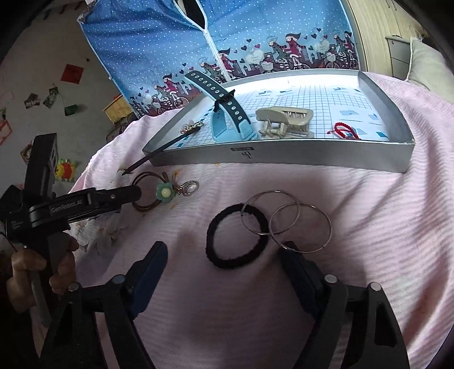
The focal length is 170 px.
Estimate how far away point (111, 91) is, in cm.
171.8
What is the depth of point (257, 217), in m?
0.130
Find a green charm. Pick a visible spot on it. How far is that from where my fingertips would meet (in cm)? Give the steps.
Where the fingertips would meet: at (225, 245), depth ~ 12.9 cm
Green charm: at (166, 192), depth ~ 19.2 cm
Forward = object depth - fingertip depth = 19.2 - 12.9 = 6.3 cm
Right of the fingertips ~ -6.7 cm
Down from the fingertips ~ -4.2 cm
Total distance = sqrt(forward**2 + right**2 + down**2) = sqrt(6.3**2 + (-6.7)**2 + (-4.2)**2) = 10.1 cm
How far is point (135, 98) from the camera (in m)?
0.959
